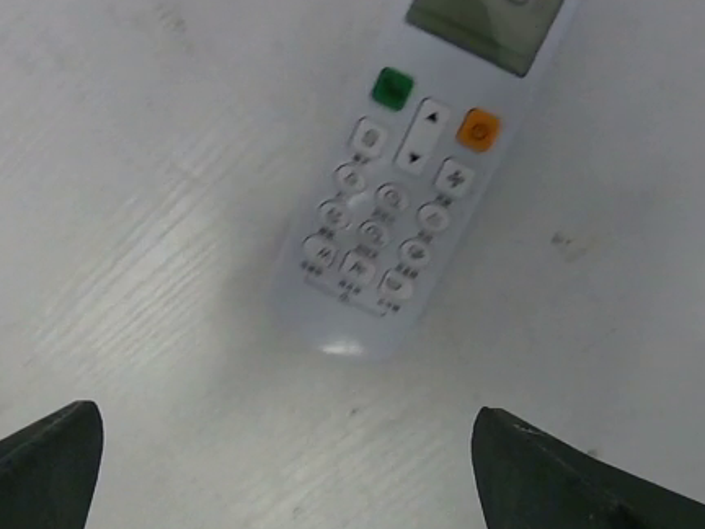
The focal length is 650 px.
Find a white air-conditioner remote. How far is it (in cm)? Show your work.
Location: (461, 56)
Opposite edges: (360, 99), (497, 167)
Apparent span = √((497 − 360)² + (167 − 99)²) = 153 px
True span ≈ 4.3 cm
Distance from the camera = focal length × true span ÷ apparent span = 650 × 4.3 ÷ 153 = 18.3 cm
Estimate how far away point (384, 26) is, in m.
0.185
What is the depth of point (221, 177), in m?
0.206
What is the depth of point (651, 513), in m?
0.085
